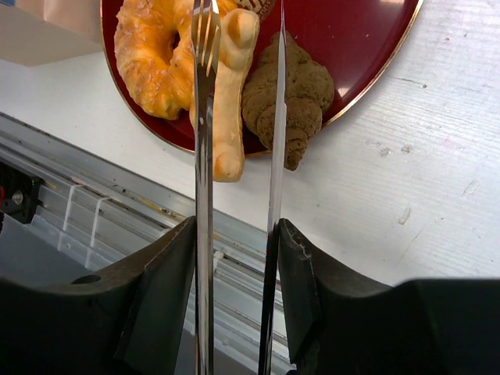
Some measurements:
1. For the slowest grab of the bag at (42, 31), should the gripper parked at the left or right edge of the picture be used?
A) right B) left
A
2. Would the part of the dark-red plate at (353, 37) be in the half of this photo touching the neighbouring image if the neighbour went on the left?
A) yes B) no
B
